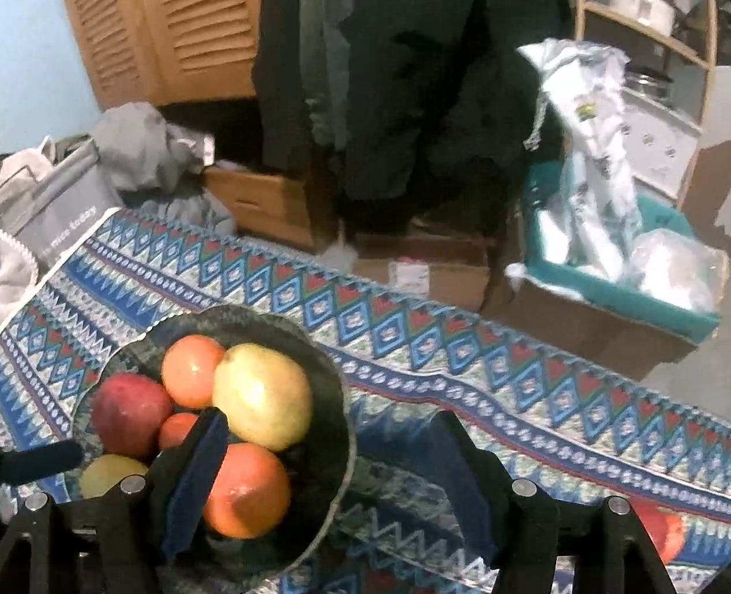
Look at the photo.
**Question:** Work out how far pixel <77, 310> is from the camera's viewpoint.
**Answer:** around 34.7 centimeters

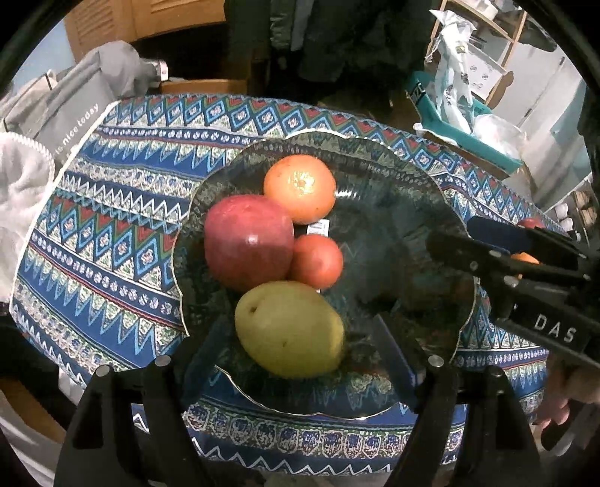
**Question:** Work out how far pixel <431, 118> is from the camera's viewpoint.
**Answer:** around 37.6 centimeters

